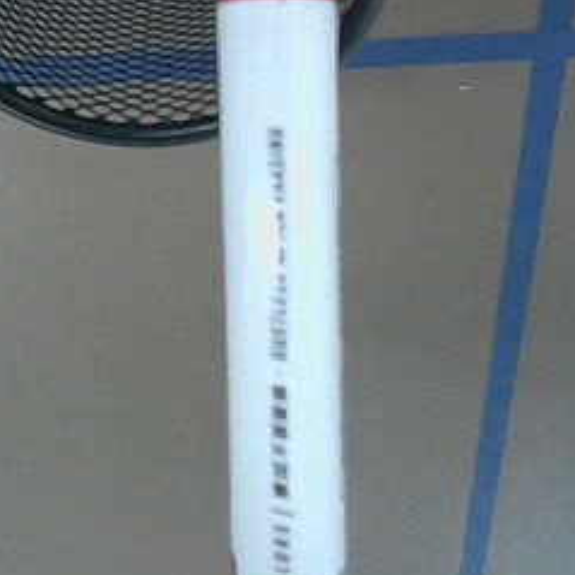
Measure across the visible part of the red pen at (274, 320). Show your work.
Actual span: about 1.3 cm
Opposite edges: (227, 321), (340, 319)
Span in the image = sqrt((340 - 227)^2 + (321 - 319)^2) = 113 px
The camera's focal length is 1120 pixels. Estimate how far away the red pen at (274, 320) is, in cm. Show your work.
Depth = focal length * actual span / span in the image = 1120 * 1.3 / 113 = 12.9 cm
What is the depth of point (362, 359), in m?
0.406
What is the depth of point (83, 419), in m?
0.429
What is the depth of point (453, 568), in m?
0.488
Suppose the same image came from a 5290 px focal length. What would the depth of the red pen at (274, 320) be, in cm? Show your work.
Depth = focal length * actual span / span in the image = 5290 * 1.3 / 113 = 60.9 cm
